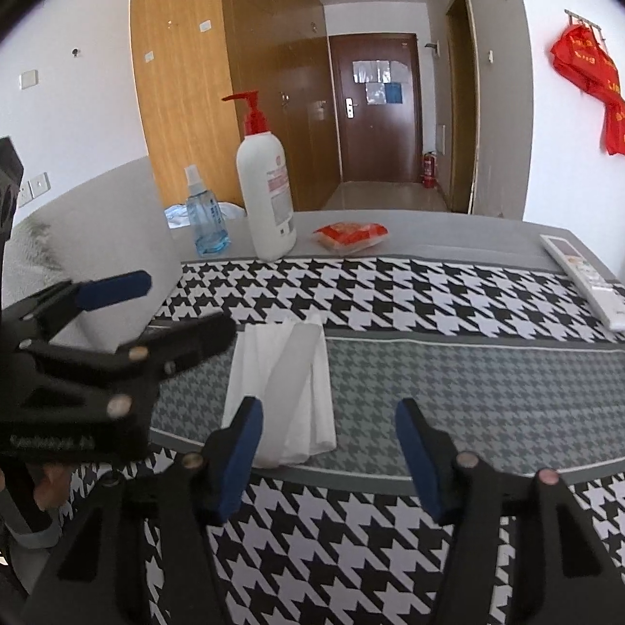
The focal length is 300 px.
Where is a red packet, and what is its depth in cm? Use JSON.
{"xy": [350, 236], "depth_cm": 31.3}
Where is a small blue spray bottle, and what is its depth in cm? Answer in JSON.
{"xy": [206, 219], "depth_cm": 34.5}
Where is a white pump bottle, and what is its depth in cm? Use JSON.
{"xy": [267, 193], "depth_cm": 28.3}
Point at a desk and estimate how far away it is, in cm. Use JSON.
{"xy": [448, 231], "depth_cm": 36.0}
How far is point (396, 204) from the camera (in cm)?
267.3
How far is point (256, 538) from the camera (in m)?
0.12
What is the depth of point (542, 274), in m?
0.27
